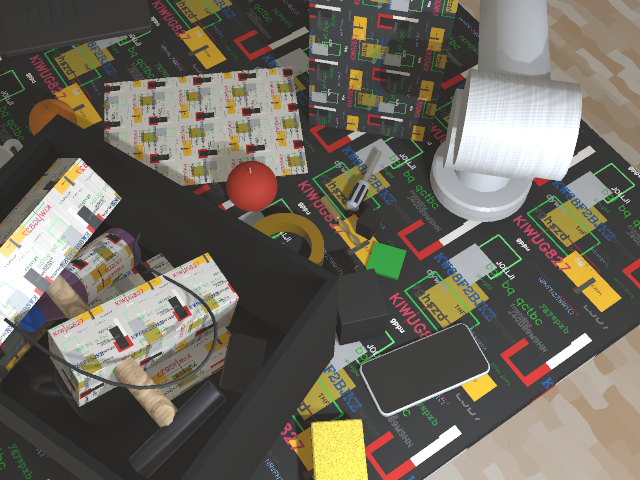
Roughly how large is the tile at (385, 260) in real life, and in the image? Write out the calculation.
Actual size ≈ 4.5 cm
Opposite edges: (370, 255), (401, 265)
Size in the image = √((401 − 370)² + (265 − 255)²) = 33 px
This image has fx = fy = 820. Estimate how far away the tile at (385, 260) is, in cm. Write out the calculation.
Depth = focal length × actual size ÷ size in the image = 820 × 4.5 ÷ 33 = 111.8 cm
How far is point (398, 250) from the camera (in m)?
1.134
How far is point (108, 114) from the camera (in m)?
1.255
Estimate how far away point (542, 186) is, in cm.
119.8
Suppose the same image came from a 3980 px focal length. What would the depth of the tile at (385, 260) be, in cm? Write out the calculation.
Depth = focal length × actual size ÷ size in the image = 3980 × 4.5 ÷ 33 = 542.7 cm
